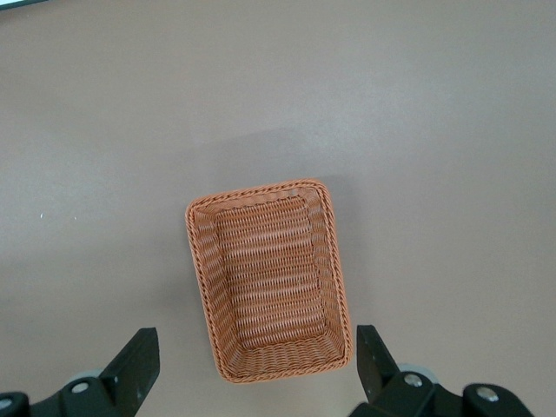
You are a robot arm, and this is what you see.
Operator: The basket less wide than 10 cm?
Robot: no
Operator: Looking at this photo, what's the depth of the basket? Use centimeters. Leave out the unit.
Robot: 62.2
